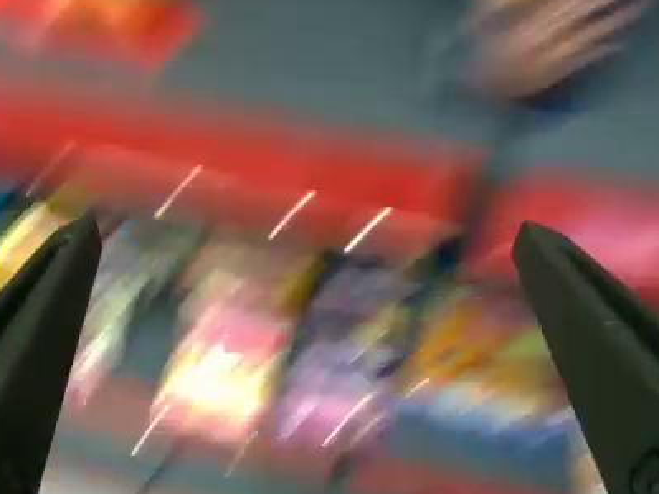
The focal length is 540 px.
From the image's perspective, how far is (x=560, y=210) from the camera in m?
0.239

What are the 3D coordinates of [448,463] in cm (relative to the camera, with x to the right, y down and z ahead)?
(12.0, 22.2, 56.6)

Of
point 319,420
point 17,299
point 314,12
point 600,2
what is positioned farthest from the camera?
point 319,420

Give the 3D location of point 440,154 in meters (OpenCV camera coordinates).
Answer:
(0.047, -0.040, 0.245)

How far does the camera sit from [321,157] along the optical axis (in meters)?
0.242

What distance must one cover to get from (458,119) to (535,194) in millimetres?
48

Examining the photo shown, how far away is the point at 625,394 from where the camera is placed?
0.091 metres

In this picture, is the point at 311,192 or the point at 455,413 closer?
the point at 311,192

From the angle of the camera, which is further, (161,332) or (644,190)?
(161,332)

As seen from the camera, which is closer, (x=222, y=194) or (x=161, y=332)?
(x=222, y=194)

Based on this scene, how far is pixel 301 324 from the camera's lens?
24.56 inches

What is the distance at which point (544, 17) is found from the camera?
21.2 centimetres

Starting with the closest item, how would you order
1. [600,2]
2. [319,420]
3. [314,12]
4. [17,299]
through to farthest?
[17,299] < [600,2] < [314,12] < [319,420]

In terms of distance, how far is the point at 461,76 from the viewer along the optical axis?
0.241m

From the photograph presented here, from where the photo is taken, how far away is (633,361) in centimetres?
8.9

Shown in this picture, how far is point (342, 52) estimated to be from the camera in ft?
0.927

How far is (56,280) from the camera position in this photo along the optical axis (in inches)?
3.81

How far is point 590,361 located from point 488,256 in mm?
154

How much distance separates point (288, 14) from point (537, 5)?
14.0cm

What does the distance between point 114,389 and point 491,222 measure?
1.578ft

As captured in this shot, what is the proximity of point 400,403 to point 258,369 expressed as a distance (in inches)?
6.04

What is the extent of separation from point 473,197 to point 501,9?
0.074 metres

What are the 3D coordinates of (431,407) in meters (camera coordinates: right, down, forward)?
(0.104, 0.166, 0.573)
